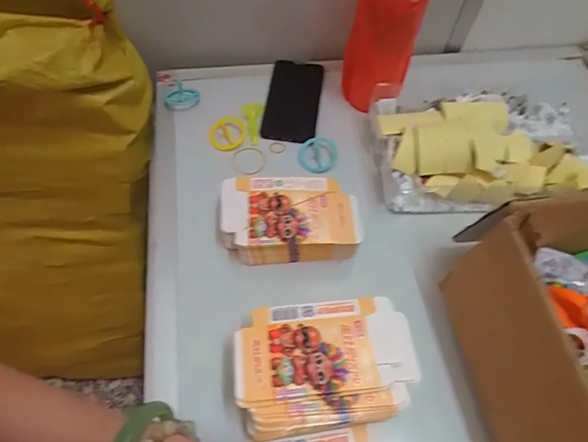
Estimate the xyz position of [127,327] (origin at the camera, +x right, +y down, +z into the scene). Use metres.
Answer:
(-0.338, 0.217, 0.866)

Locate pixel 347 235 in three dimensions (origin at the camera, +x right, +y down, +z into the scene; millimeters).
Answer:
(57, 15, 450)

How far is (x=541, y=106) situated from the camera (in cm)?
60.4

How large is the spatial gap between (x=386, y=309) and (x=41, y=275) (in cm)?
61.8

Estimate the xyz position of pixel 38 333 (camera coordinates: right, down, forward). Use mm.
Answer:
(-499, 220, 834)

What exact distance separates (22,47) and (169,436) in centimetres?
40.1

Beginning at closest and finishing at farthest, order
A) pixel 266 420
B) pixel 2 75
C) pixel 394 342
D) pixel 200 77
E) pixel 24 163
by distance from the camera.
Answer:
pixel 266 420 < pixel 394 342 < pixel 2 75 < pixel 24 163 < pixel 200 77

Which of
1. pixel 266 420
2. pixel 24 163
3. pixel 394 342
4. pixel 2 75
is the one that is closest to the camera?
pixel 266 420

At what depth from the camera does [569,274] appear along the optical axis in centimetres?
39.9

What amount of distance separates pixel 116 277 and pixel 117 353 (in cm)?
25.6

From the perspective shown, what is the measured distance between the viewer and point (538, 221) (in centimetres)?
38.2

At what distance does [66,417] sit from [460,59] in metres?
0.691

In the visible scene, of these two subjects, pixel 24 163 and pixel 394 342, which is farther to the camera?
pixel 24 163

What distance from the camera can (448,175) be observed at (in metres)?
0.517

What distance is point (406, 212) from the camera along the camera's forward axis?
52.6cm

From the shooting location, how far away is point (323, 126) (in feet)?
2.037

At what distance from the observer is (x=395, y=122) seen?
0.561 m

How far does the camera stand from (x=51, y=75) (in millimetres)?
449

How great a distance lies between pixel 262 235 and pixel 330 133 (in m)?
0.235

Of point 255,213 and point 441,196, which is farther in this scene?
point 441,196

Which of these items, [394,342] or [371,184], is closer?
[394,342]

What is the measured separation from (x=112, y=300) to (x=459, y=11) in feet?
2.541

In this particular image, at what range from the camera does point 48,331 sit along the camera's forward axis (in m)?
0.833
